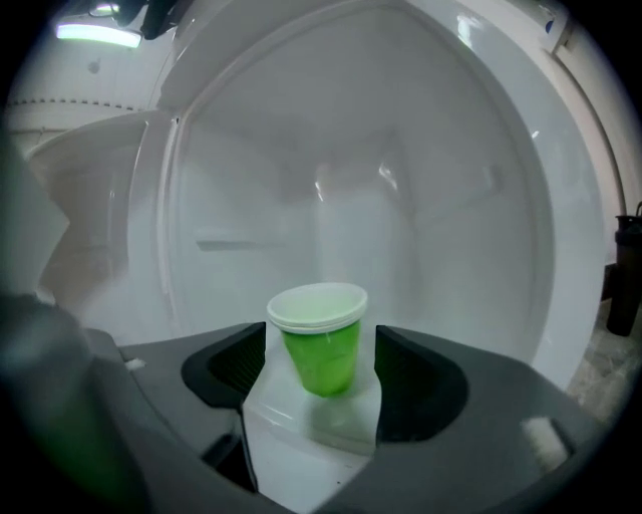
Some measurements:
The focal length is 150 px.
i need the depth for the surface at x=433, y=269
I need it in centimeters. 13.6 centimeters
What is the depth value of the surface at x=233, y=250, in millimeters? 161 millimeters
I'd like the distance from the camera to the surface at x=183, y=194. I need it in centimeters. 11.4 centimeters
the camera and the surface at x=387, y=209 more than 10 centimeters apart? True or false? true
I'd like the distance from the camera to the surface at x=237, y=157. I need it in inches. 6.4 inches
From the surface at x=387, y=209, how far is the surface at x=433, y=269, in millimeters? 82 millimeters
